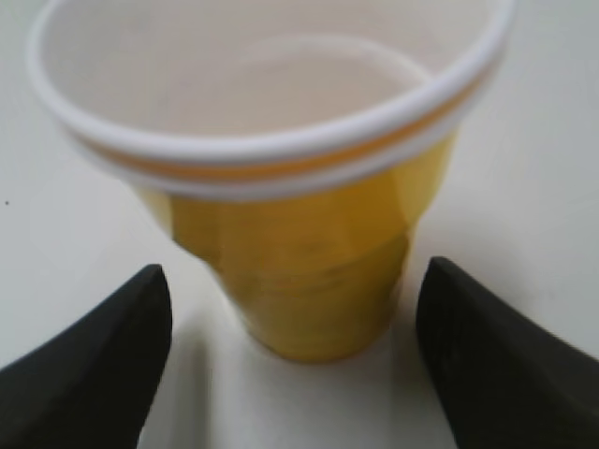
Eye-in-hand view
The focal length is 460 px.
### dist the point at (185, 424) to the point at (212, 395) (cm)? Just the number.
1.0

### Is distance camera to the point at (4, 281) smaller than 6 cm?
No.

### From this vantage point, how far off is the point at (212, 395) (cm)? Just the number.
12.6

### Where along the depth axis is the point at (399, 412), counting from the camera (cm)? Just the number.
11.7

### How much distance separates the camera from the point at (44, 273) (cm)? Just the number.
15.7

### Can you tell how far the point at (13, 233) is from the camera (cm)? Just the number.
16.9

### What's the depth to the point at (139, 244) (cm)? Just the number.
15.9

